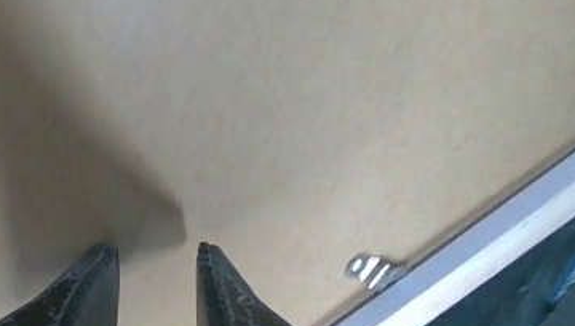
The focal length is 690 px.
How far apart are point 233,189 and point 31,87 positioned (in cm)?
5.4

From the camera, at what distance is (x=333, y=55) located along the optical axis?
0.491ft

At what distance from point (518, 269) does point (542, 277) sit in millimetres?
15

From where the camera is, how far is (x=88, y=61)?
122mm

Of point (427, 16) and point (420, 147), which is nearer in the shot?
point (427, 16)

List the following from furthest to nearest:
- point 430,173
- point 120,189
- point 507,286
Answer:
1. point 507,286
2. point 430,173
3. point 120,189

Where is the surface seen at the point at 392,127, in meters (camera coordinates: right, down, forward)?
(0.024, -0.009, 0.171)

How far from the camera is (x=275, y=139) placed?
154 millimetres

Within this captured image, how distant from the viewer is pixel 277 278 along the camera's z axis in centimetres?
17.9

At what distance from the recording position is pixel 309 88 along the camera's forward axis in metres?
0.151

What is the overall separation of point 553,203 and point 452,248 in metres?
0.031

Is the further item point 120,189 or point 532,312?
point 532,312

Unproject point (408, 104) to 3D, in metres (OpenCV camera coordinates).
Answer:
(0.028, -0.014, 0.169)

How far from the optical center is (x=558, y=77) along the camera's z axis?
19.1 cm

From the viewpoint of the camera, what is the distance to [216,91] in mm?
140

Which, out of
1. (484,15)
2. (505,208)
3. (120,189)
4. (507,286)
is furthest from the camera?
(507,286)

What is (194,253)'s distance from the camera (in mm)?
161

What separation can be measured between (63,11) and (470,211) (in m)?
0.134

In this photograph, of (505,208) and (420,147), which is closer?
(420,147)

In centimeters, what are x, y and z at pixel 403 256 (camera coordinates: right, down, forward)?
(3.2, 2.7, 20.2)

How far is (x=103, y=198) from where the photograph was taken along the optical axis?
139 millimetres

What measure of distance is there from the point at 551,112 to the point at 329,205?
6.9 centimetres

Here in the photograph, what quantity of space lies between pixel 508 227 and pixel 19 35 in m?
0.147
